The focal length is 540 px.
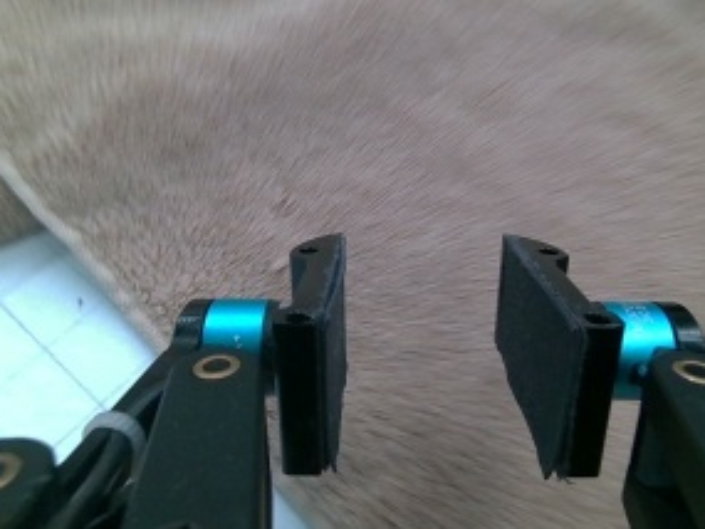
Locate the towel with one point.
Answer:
[441,119]

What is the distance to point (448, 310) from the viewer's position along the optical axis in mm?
150

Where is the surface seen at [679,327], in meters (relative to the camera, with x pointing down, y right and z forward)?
(0.009, 0.047, 0.075)

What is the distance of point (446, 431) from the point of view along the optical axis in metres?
0.13

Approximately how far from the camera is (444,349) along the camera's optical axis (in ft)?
0.47

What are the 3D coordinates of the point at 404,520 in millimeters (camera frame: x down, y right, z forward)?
(58, 12, 122)

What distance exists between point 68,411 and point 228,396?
9.1 centimetres

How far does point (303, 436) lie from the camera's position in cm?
7.5

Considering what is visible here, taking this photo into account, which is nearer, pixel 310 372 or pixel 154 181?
pixel 310 372

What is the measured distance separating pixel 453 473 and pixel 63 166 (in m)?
0.13

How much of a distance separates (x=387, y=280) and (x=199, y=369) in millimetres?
89

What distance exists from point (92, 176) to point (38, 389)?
5.9 cm

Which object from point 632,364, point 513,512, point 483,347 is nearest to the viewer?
point 632,364

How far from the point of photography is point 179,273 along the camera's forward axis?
138 millimetres

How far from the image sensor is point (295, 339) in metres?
0.07

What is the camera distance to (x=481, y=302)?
15.1 centimetres

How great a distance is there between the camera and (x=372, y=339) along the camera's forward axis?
0.478 feet

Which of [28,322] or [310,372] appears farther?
[28,322]
